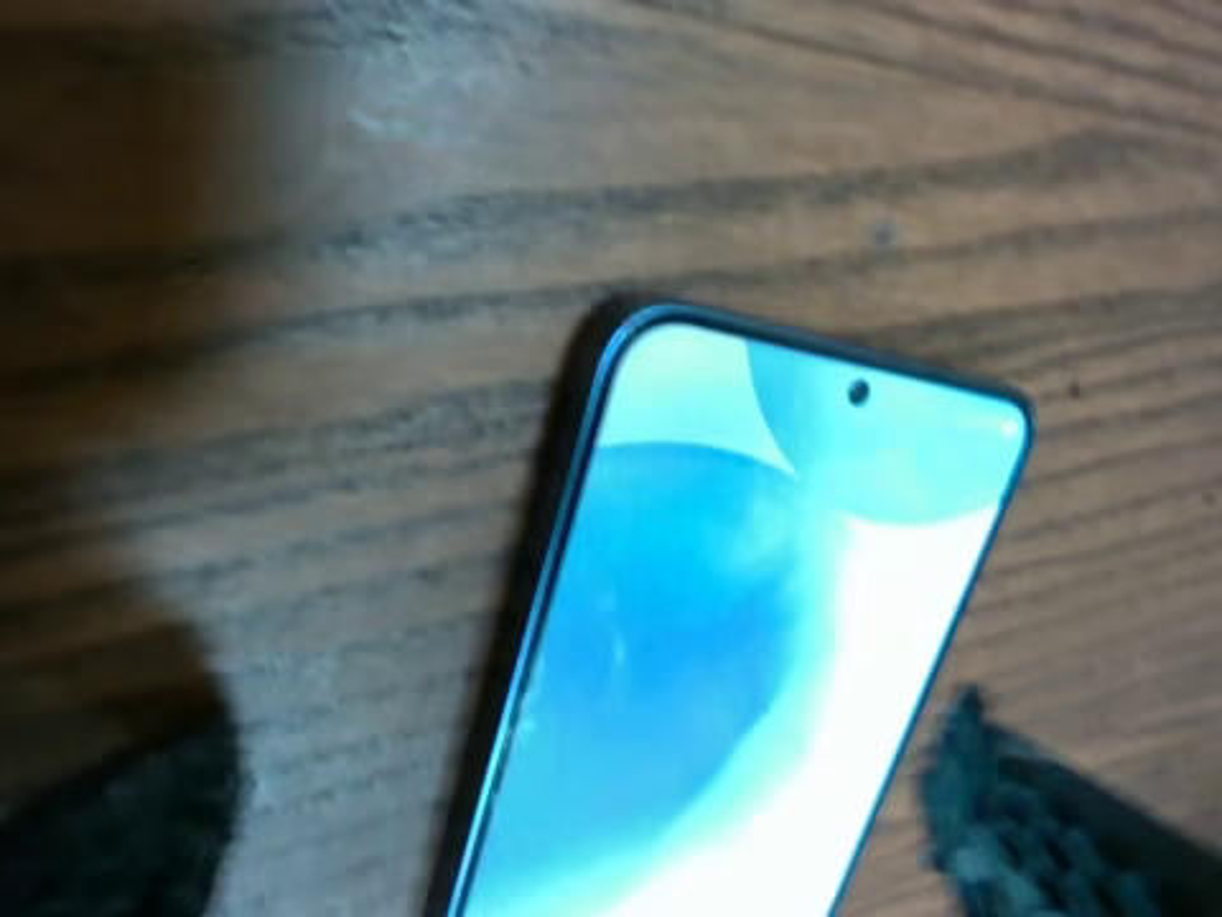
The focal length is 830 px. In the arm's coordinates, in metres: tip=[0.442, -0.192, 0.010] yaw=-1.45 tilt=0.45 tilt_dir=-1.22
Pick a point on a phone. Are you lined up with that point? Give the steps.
Phone: at (785, 467)
Spot straight below the gripper: (548, 698)
Error right in the image ≈ 0.032 m
Error up in the image ≈ 0.026 m
Image right, in the arm's axes = (cos(yaw), sin(yaw)) = (cos(-1.45), sin(-1.45)) = (0.121, -0.993)
Image up, in the arm's axes = (-sin(yaw), cos(yaw)) = (0.993, 0.121)
Move = error right * image right + error up * image up = 0.032 * (0.121, -0.993) + 0.026 * (0.993, 0.121) = (0.030, -0.029) m
New position = tip + move = (0.442, -0.192) + (0.030, -0.029) = (0.472, -0.221) m
Distance to move = sqrt(0.030^2 + (-0.029)^2) = 0.042 m
Lined up (within 0.02 m)? 0.042 >= 0.02, so no
